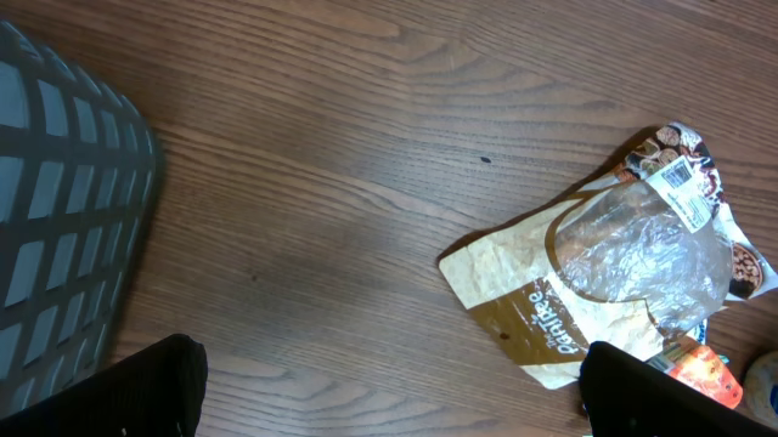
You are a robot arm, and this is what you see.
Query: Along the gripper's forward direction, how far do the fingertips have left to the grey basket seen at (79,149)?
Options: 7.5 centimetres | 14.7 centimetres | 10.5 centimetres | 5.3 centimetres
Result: 10.5 centimetres
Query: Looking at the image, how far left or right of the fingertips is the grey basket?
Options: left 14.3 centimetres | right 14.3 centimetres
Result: left 14.3 centimetres
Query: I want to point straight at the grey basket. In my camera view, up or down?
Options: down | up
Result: up
